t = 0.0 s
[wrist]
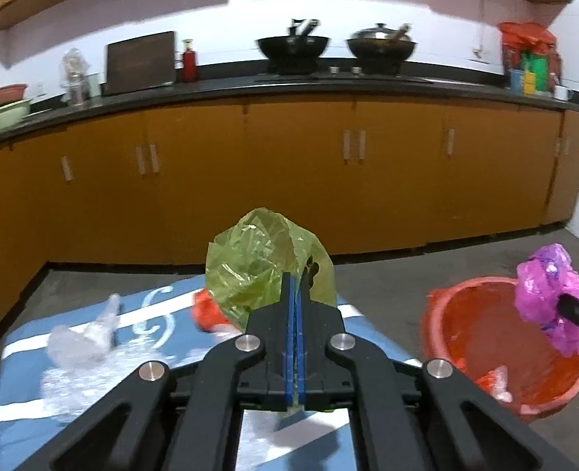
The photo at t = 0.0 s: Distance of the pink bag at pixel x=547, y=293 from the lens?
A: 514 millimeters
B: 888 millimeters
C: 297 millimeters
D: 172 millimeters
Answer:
D: 172 millimeters
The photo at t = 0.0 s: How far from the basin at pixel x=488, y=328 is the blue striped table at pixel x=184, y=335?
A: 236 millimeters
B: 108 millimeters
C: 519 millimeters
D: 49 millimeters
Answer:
C: 519 millimeters
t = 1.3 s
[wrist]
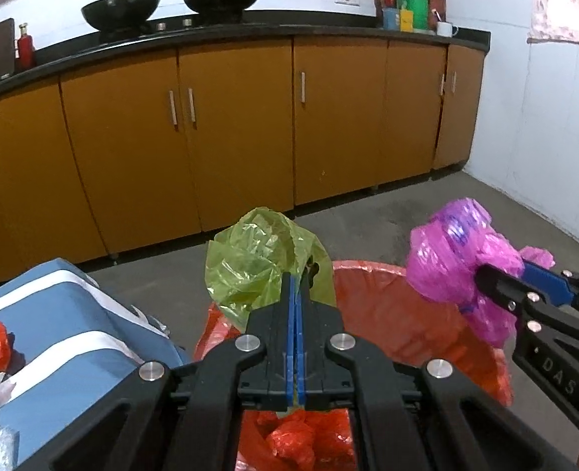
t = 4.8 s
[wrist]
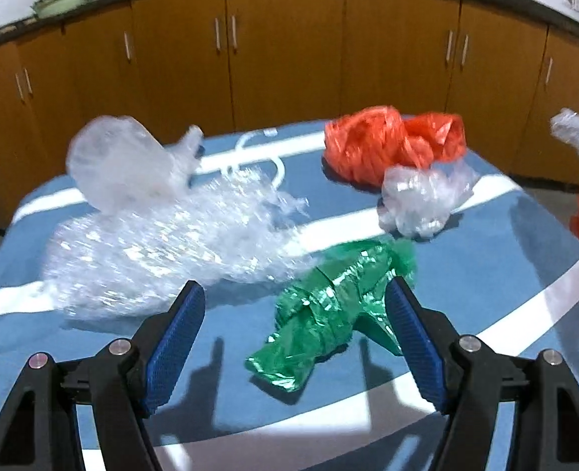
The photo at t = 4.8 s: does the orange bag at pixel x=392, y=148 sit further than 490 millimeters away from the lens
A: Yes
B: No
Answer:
B: No
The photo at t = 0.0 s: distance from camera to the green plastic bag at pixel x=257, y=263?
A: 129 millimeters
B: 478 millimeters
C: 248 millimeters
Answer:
A: 129 millimeters
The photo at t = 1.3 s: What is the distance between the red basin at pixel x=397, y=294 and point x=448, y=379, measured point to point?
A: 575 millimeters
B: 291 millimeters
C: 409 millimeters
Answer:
B: 291 millimeters
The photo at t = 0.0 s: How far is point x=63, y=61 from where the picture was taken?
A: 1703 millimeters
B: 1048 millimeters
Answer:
B: 1048 millimeters
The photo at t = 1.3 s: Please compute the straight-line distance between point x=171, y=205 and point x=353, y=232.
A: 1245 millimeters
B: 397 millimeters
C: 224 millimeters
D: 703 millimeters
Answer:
D: 703 millimeters
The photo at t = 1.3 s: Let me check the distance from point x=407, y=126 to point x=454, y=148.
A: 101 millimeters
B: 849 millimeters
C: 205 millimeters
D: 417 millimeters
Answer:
D: 417 millimeters
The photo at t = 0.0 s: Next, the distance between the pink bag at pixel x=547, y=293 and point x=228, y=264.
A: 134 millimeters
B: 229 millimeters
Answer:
B: 229 millimeters
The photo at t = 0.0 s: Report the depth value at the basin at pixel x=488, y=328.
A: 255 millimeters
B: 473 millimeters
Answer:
B: 473 millimeters
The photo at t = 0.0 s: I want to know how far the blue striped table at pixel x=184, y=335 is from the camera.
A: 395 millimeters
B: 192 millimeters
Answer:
A: 395 millimeters
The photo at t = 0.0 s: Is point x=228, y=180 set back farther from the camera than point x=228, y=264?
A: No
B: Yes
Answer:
B: Yes
